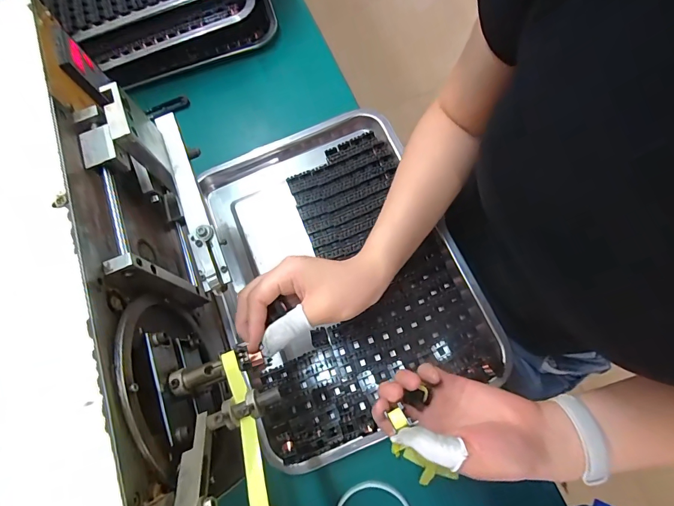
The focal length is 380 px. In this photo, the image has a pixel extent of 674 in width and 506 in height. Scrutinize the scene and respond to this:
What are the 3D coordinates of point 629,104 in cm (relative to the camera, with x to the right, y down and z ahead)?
(24.3, -12.4, 31.2)

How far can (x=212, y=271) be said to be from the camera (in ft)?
1.039

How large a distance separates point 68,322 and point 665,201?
18.16 inches

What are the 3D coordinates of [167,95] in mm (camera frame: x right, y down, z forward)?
(-261, -243, 579)

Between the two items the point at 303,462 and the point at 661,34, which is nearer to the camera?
the point at 661,34

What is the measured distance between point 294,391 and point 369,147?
31.9 cm

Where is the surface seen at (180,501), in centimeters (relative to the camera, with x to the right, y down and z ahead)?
(-9.2, 14.6, 22.1)

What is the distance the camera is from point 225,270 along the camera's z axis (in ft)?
1.084

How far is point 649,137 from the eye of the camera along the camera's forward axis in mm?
316

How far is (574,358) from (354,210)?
0.364m

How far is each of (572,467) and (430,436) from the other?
0.117 m

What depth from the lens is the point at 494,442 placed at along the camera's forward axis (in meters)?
0.292

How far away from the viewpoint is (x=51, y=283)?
0.788ft

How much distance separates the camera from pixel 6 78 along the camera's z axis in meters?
0.296

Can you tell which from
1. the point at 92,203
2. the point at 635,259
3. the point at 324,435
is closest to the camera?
the point at 92,203

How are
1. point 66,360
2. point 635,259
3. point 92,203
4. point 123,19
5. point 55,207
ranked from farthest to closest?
point 123,19, point 635,259, point 92,203, point 55,207, point 66,360

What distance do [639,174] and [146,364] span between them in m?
0.428

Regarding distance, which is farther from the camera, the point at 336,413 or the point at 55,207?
the point at 336,413

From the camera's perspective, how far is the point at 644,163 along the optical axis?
32.3cm

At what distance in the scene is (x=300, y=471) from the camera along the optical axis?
0.396 metres

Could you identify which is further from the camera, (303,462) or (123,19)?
(123,19)

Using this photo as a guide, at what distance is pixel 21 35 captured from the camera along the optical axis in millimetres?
307
